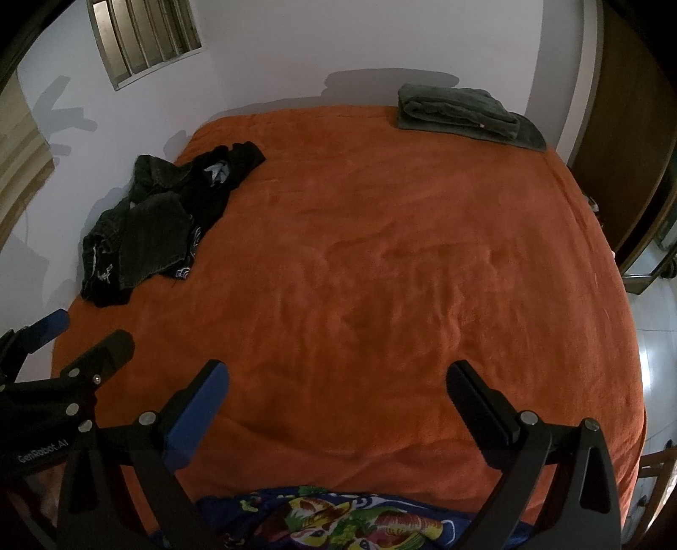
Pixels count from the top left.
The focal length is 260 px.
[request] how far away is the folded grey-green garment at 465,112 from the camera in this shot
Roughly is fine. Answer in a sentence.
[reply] In camera coordinates, the folded grey-green garment at 465,112 has a depth of 0.56 m.
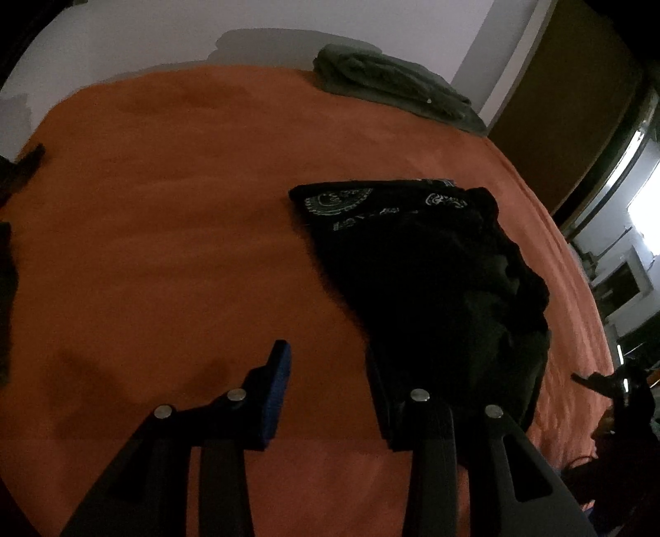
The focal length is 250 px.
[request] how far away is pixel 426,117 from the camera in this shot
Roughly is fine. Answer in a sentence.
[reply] In camera coordinates, pixel 426,117 has a depth of 0.49 m.
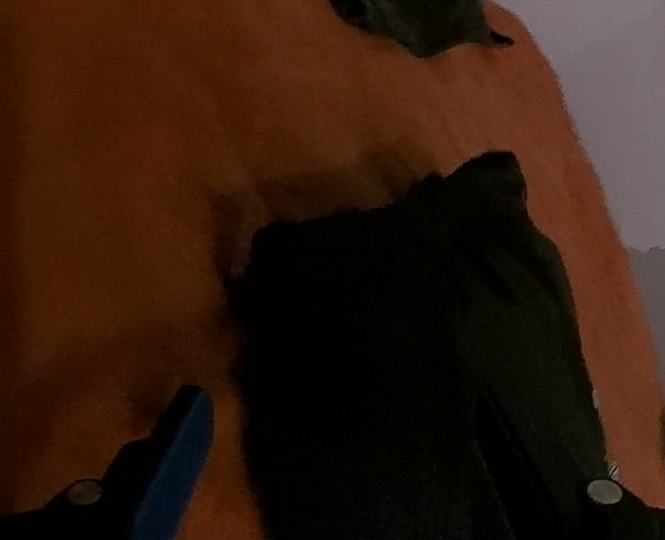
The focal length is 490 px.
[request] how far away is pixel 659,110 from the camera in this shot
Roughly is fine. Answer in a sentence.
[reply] In camera coordinates, pixel 659,110 has a depth of 0.87 m.
